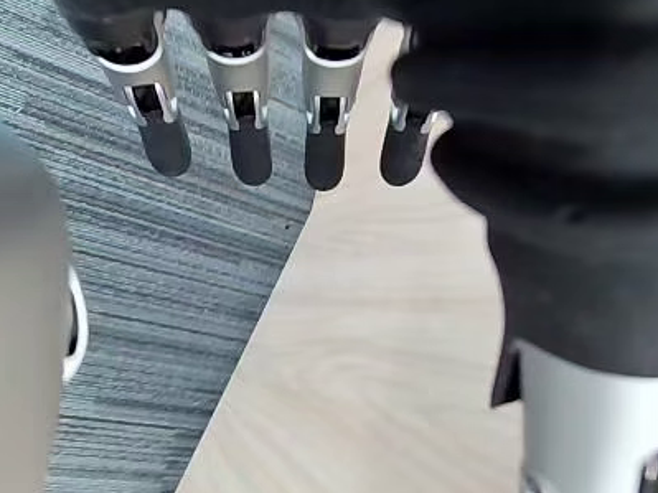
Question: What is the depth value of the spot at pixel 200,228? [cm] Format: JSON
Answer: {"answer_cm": 61.0}

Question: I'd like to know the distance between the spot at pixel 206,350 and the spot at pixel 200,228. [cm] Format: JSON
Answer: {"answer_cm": 15.2}

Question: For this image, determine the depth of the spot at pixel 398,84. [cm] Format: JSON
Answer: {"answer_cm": 6.2}

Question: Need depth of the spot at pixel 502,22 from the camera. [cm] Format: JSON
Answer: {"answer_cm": 4.4}

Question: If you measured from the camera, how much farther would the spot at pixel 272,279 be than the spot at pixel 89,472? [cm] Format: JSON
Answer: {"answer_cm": 12.8}

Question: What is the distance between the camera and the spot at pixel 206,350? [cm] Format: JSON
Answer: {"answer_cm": 60.7}

